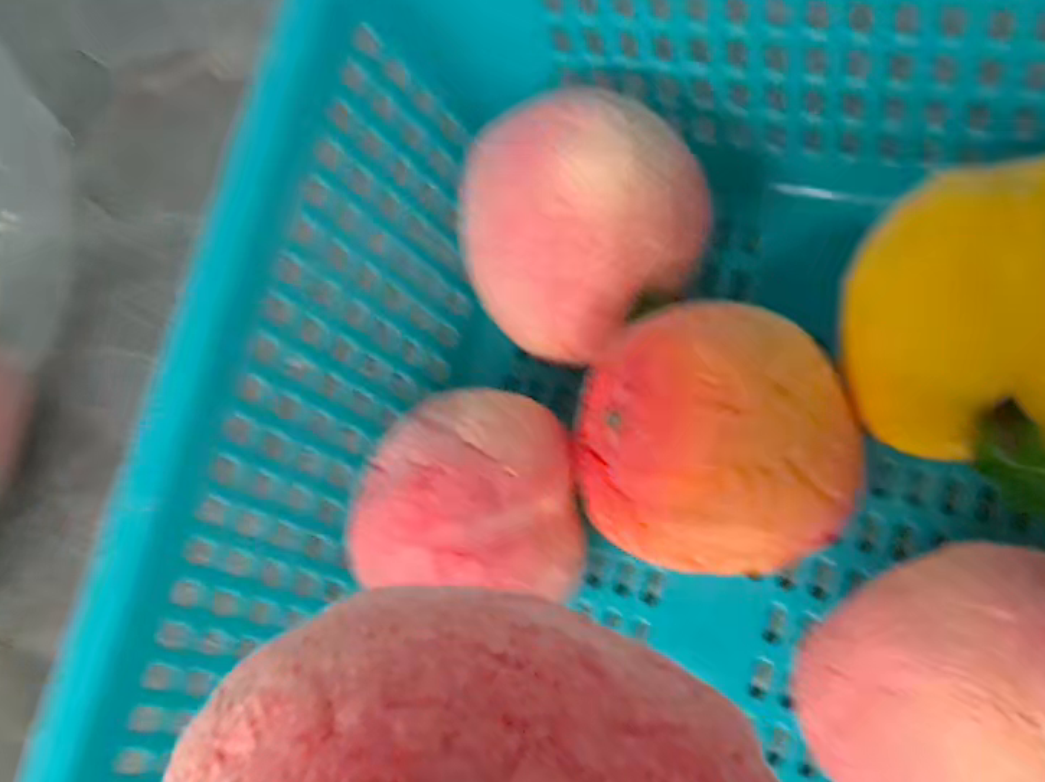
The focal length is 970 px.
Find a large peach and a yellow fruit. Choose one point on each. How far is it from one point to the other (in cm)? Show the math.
Large peach: at (711, 428), depth: about 23.4 cm
Yellow fruit: at (1019, 290), depth: about 21.6 cm
Difference across the image: about 7.0 cm
Depth difference = 23.4 - 21.6 = 1.8 cm
Total distance = sqrt(difference across the image^2 + depth difference^2) = sqrt(7.0^2 + 1.8^2) = 7.2 cm
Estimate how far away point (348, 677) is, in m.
0.09
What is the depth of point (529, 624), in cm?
9.5
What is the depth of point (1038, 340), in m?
0.22
